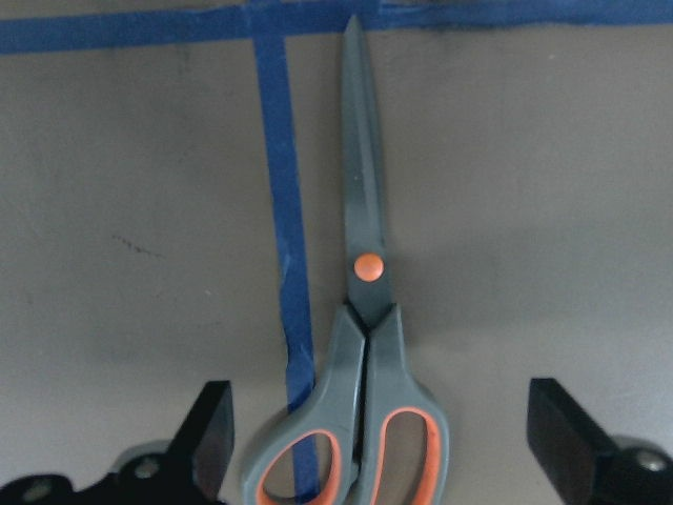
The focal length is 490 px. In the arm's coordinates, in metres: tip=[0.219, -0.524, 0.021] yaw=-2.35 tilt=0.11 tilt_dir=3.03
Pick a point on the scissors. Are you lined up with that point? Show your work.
Scissors: pixel (365, 360)
Spot straight below the gripper: (369, 398)
Gap right in the picture ≈ -0.001 m
Gap up in the picture ≈ 0.014 m
Picture right, in the arm's axes = (cos(yaw), sin(yaw)) = (cos(-2.35), sin(-2.35)) = (-0.703, -0.711)
Picture up, in the arm's axes = (-sin(yaw), cos(yaw)) = (0.711, -0.703)
Move = gap right * picture right + gap up * picture up = -0.001 * (-0.703, -0.711) + 0.014 * (0.711, -0.703) = (0.011, -0.009) m
New position = tip + move = (0.219, -0.524) + (0.011, -0.009) = (0.230, -0.533) m
Length of the move = sqrt(0.011^2 + (-0.009)^2) = 0.014 m
Lined up (within 0.02 m)? 0.014 < 0.02, so yes
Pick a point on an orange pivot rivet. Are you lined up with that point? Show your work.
Orange pivot rivet: pixel (368, 268)
Spot straight below the gripper: (369, 398)
Gap right in the picture ≈ 0.000 m
Gap up in the picture ≈ 0.050 m
Picture right, in the arm's axes = (cos(yaw), sin(yaw)) = (cos(-2.35), sin(-2.35)) = (-0.703, -0.711)
Picture up, in the arm's axes = (-sin(yaw), cos(yaw)) = (0.711, -0.703)
Move = gap right * picture right + gap up * picture up = 0.000 * (-0.703, -0.711) + 0.050 * (0.711, -0.703) = (0.036, -0.035) m
New position = tip + move = (0.219, -0.524) + (0.036, -0.035) = (0.255, -0.559) m
Length of the move = sqrt(0.036^2 + (-0.035)^2) = 0.050 m
Lined up (within 0.02 m)? 0.050 >= 0.02, so no
